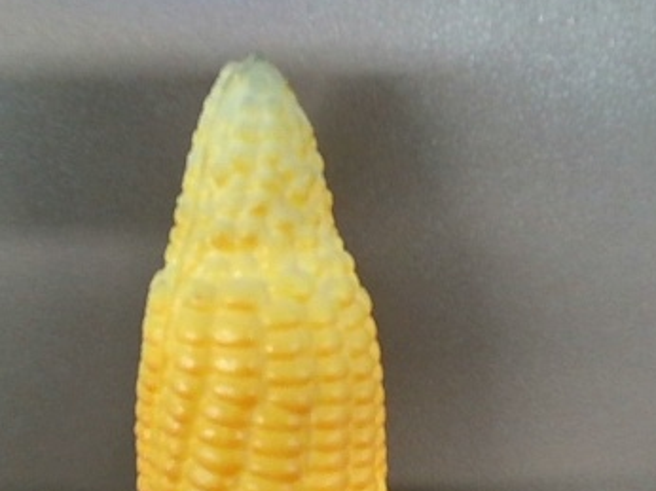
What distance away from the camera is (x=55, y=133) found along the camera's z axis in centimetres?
14.1

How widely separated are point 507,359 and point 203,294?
67 mm

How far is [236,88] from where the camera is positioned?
11.7cm

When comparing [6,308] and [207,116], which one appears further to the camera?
[6,308]

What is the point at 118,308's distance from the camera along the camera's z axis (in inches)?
5.82

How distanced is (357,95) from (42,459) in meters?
0.102

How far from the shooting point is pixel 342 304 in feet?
0.379

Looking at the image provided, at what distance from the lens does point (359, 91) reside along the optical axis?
13.7 cm

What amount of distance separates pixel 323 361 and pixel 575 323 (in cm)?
5.8

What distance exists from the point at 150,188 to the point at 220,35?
31mm

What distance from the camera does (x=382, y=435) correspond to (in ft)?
0.405

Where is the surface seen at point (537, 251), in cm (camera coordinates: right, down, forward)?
(4.0, 0.1, 14.1)

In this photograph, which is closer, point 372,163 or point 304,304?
point 304,304

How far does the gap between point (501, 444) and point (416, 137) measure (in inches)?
2.58

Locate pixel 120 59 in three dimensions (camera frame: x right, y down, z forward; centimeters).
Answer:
(-3.8, -3.4, 13.7)

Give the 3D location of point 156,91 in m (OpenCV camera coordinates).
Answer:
(-0.032, -0.028, 0.138)

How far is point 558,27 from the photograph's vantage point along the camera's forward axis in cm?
13.3

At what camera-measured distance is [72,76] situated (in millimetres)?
138

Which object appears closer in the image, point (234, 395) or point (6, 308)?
point (234, 395)

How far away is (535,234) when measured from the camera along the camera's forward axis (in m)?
0.141

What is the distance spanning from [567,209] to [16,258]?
4.26 inches
